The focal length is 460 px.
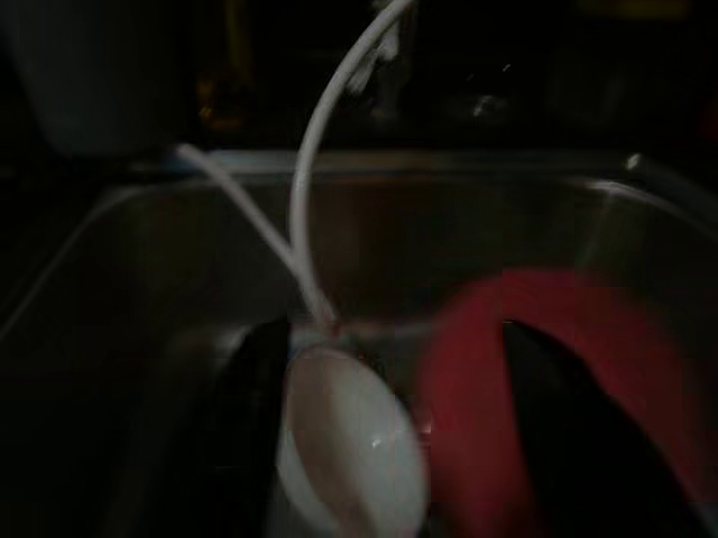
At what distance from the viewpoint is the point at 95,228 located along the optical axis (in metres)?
0.33

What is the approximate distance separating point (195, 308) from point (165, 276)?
4.5 cm

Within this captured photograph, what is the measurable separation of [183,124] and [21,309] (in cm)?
19.9

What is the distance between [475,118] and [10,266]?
0.39 m

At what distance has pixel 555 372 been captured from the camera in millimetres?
83

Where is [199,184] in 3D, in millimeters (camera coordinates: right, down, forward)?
(-135, -62, 379)

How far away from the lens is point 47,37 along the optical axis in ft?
0.96

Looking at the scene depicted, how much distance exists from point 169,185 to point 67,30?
0.12 metres

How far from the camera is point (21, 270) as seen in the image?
0.889 feet

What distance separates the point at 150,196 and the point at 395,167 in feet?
0.68

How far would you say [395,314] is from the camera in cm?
47.0

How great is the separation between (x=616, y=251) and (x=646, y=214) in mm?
41

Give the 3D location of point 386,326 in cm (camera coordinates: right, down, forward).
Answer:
(2.9, 7.3, 47.4)

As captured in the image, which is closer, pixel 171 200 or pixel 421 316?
pixel 171 200

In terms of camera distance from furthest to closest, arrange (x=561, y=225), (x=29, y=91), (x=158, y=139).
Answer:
(x=561, y=225) → (x=158, y=139) → (x=29, y=91)

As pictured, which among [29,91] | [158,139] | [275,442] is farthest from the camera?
[158,139]

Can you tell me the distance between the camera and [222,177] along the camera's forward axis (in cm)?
37.5

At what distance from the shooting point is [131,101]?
33.9 cm

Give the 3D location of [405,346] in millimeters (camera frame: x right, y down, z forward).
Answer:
(47, 92, 461)

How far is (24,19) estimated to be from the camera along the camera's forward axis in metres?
0.29

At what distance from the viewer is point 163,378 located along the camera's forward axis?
1.312ft

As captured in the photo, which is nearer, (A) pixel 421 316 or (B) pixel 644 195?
(B) pixel 644 195
